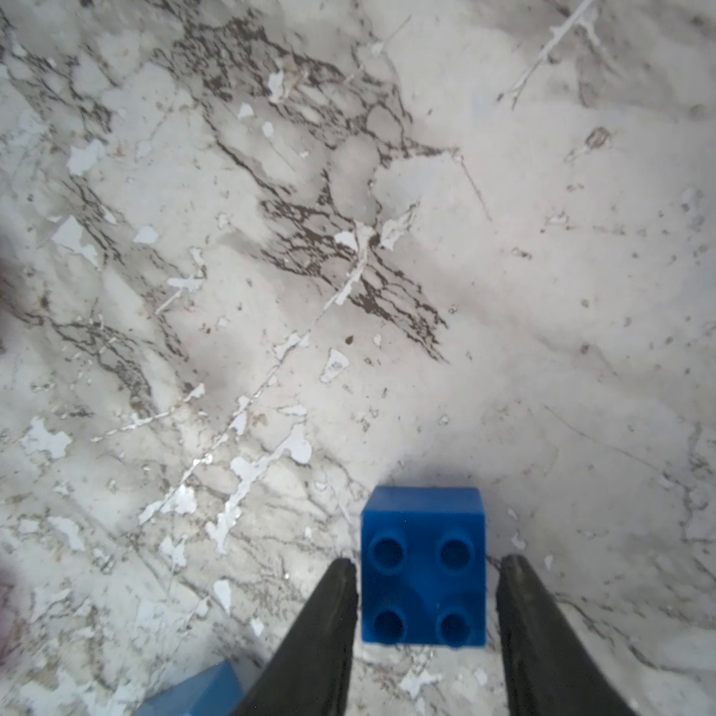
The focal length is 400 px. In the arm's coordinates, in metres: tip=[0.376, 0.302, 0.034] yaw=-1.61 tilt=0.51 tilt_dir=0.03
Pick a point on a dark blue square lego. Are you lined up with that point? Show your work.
Dark blue square lego: at (424, 525)
Going straight down, the gripper lands at: (420, 585)
Offset right in the image ≈ 0.000 m
Offset up in the image ≈ 0.013 m
Image right, in the arm's axes = (cos(yaw), sin(yaw)) = (cos(-1.61), sin(-1.61)) = (-0.039, -0.999)
Image up, in the arm's axes = (-sin(yaw), cos(yaw)) = (0.999, -0.039)
Move = offset right × image right + offset up × image up = 0.000 × (-0.039, -0.999) + 0.013 × (0.999, -0.039) = (0.013, -0.001) m
Goal = tip + move = (0.376, 0.302) + (0.013, -0.001) = (0.389, 0.301) m
Distance to move = √(0.013² + (-0.001)²) = 0.013 m
Lined up (within 0.02 m)? 0.013 < 0.02, so yes
